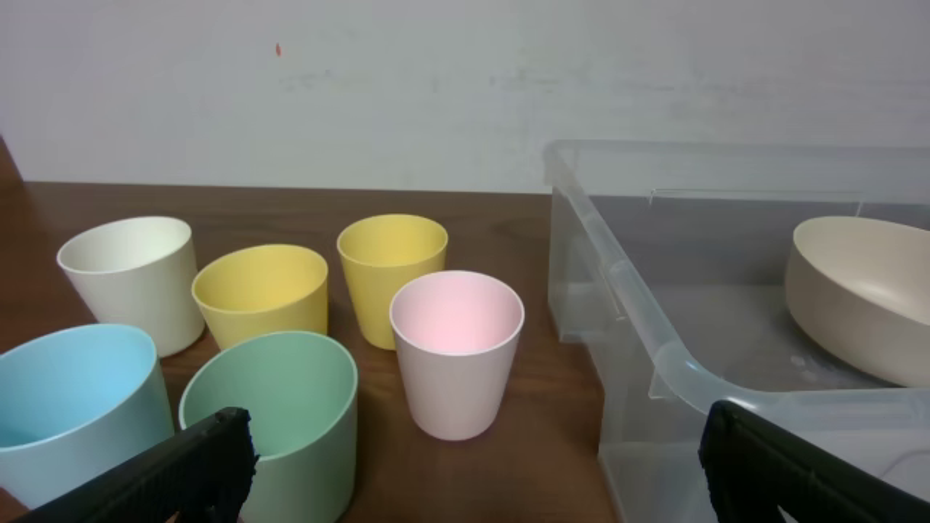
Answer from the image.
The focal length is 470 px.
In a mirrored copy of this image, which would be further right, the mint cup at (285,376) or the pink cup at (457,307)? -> The mint cup.
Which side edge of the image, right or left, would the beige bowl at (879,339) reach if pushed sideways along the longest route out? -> Left.
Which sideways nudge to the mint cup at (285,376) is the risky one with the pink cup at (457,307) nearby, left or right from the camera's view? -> Right.
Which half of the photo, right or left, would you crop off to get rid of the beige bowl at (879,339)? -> Right.
